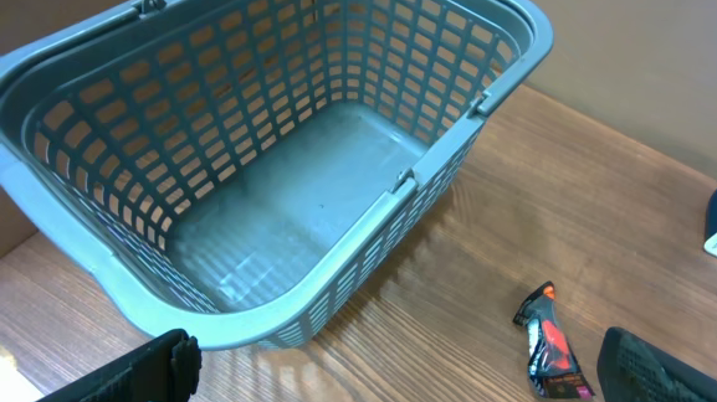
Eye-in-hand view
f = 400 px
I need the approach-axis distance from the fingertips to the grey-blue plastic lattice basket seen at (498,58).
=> That'd be 401 millimetres.
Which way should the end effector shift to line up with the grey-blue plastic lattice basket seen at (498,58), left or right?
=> Pretty sure it's right.
